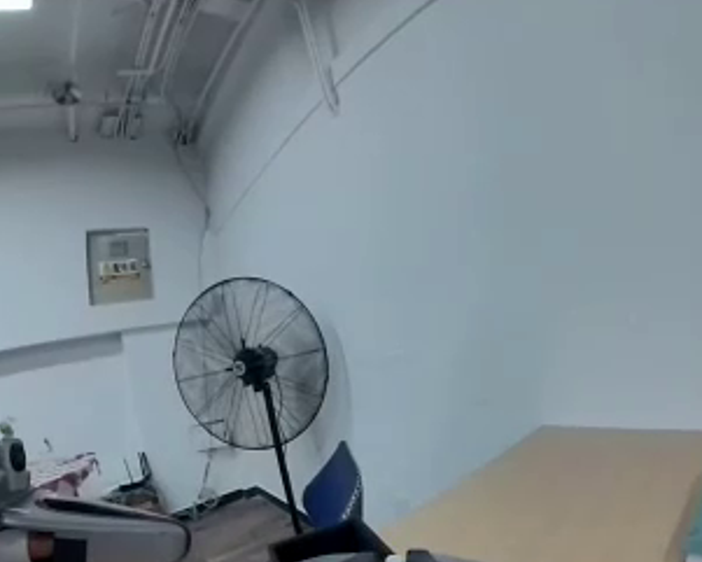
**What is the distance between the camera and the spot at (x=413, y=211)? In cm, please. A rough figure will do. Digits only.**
113

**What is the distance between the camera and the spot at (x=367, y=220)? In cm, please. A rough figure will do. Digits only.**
131

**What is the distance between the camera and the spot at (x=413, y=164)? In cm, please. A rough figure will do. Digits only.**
113

